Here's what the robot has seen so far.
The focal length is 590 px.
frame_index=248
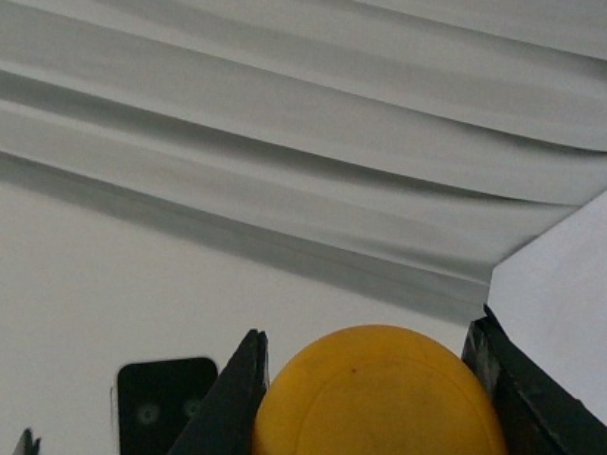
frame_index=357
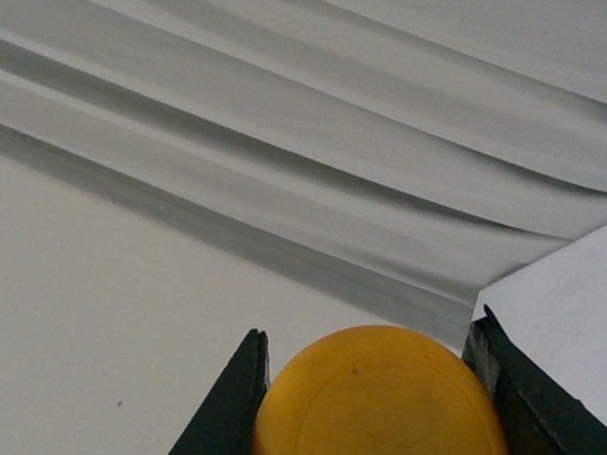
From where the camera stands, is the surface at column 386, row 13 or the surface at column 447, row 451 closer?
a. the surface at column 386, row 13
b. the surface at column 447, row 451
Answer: b.
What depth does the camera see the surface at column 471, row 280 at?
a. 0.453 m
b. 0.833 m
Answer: b.
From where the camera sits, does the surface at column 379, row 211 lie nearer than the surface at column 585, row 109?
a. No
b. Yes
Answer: a.
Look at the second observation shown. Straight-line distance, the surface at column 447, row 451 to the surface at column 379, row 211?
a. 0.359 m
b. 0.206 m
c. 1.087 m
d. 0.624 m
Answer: d.
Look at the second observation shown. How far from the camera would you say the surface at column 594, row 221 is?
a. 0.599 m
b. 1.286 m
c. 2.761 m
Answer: a.
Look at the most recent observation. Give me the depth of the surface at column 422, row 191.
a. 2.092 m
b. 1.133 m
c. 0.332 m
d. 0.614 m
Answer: d.
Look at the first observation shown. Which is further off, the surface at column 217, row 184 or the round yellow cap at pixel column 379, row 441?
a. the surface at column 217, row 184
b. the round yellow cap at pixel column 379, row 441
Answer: a.
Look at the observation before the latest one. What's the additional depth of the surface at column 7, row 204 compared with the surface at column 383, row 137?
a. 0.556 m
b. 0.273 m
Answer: b.
